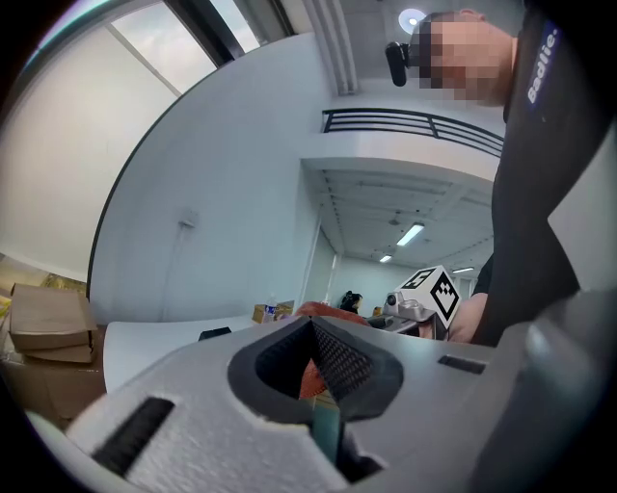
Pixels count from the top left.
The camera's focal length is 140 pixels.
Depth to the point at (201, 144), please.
Approximately 21.5 in
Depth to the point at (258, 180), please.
Approximately 39.6 in
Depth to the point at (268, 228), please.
Approximately 48.2 in
